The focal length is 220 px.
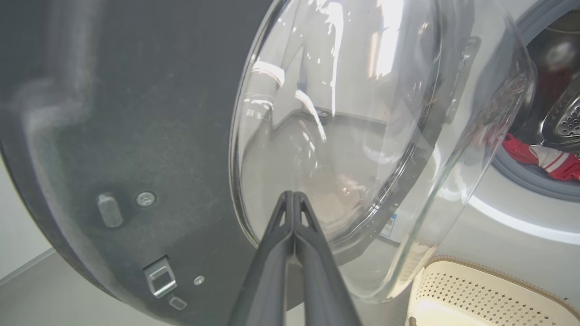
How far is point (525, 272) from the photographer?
42.2 centimetres

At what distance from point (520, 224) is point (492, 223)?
0.137 feet

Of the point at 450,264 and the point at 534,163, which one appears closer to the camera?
the point at 534,163

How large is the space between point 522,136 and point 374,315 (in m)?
0.452

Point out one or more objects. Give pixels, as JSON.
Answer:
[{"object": "open washing machine door", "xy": [135, 135]}]

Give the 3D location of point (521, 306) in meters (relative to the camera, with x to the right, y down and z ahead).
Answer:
(0.450, 0.256, 0.404)

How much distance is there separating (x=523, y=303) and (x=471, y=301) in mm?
87

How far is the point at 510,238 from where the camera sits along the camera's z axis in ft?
1.344

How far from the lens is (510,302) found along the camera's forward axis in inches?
16.32

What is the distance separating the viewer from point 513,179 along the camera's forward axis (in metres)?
0.374

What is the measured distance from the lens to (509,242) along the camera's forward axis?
41.4cm

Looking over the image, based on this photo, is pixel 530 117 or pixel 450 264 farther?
pixel 450 264

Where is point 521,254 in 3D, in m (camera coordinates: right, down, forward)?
(0.451, 0.156, 0.412)

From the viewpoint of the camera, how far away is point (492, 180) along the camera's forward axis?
1.289ft

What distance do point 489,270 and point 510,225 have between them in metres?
0.095

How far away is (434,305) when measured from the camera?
0.479 metres

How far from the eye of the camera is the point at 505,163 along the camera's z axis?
369 mm
